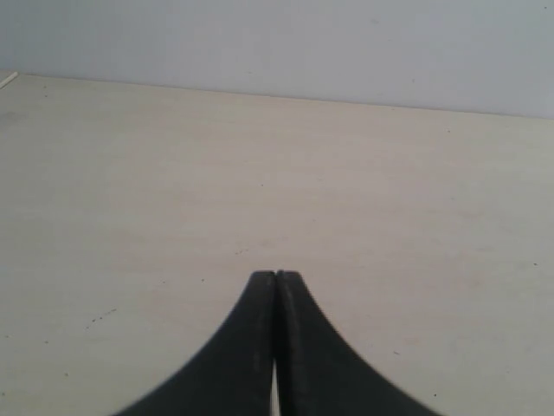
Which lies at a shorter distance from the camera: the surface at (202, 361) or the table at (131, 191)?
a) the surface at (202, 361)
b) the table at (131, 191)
a) the surface at (202, 361)
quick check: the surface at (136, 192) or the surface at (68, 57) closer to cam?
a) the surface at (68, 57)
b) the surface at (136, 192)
b) the surface at (136, 192)
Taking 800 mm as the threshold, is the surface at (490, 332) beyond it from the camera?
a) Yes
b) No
b) No
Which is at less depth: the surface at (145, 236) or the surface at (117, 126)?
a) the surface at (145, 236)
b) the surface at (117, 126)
a) the surface at (145, 236)
